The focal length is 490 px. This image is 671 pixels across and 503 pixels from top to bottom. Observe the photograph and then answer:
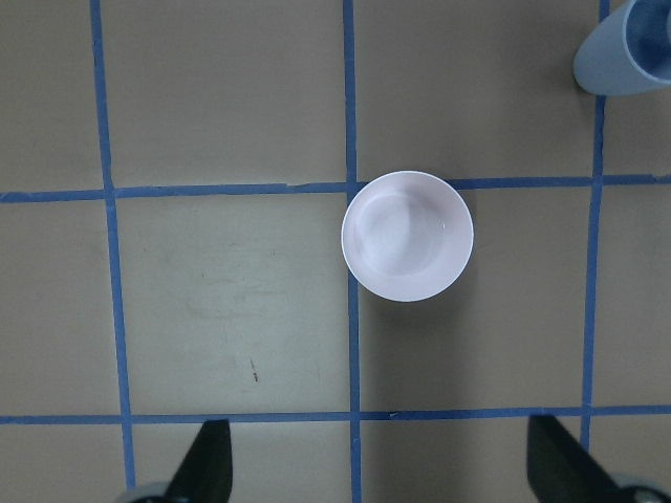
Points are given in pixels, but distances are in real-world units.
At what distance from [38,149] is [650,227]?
611mm

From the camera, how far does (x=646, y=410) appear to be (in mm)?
506

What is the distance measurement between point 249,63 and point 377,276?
0.787 ft

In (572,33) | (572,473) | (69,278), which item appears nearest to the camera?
(572,473)

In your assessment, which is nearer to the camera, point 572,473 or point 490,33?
point 572,473

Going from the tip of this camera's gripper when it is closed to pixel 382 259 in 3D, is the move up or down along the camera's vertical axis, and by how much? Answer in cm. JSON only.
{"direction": "up", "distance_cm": 5.2}

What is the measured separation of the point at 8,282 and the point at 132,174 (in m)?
0.17

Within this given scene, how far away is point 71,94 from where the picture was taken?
47.2 centimetres

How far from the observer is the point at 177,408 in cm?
51.0

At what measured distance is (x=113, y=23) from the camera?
0.46 meters

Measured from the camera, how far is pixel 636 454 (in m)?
0.51

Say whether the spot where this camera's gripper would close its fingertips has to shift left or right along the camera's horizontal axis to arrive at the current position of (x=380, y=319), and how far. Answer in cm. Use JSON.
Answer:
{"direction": "right", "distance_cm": 3.0}

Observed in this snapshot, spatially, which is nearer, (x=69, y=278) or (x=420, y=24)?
(x=420, y=24)

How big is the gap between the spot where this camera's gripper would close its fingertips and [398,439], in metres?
0.38

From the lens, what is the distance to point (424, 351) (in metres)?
0.50

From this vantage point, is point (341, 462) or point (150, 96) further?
point (341, 462)

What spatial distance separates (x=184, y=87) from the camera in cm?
47.0

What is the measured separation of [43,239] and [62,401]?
0.565 ft

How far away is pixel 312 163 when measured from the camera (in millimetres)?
478

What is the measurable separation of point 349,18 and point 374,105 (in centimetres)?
8.4

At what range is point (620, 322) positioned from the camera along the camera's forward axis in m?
0.49

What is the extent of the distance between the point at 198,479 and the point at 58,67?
486mm

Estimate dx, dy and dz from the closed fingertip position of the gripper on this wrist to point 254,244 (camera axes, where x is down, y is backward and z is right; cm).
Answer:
(-6.6, -32.8, -9.7)

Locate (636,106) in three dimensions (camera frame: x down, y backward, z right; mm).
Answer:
(-142, -468, 288)

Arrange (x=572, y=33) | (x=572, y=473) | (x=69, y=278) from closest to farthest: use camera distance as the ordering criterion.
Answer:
(x=572, y=473) < (x=572, y=33) < (x=69, y=278)

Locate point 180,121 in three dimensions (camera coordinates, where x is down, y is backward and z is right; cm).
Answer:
(-12.9, -47.4, -15.3)

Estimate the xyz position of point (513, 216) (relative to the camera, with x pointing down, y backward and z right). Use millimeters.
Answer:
(-37, -482, 173)
